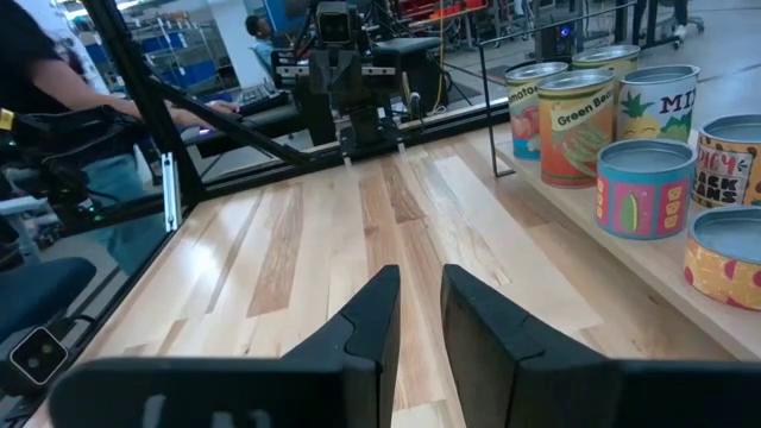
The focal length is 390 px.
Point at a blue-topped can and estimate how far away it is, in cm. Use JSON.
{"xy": [651, 208], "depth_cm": 28.1}
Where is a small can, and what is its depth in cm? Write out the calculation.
Location: (577, 90)
Edges: (576, 71), (576, 187)
Size in pixels = 187 − 71 = 116 px
Physical size ≈ 10.9 cm
Distance = focal length × physical size ÷ size in pixels = 390 × 10.9 ÷ 116 = 36.6 cm
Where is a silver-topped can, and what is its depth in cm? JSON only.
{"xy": [521, 77], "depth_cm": 42.7}
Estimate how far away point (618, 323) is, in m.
0.290
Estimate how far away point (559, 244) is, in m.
0.389
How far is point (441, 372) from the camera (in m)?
0.289
